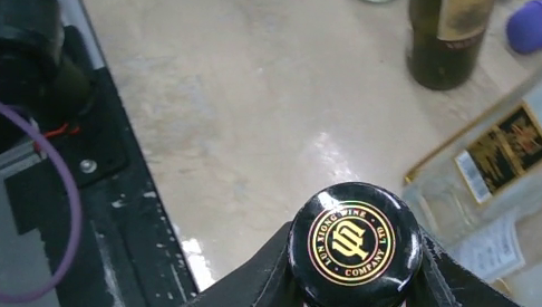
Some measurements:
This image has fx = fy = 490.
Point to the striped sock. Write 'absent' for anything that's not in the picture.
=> absent
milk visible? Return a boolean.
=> False
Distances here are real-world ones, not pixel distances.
Estimate the distance that separates pixel (262, 223) and pixel (521, 277).
=> 239 mm
Work out how far pixel (203, 115) is from the camera's viewpoint.
=> 518 mm
Where along the depth axis is the cap, counting from the camera? Write 'absent' for anything that's not in the picture.
=> 101 mm
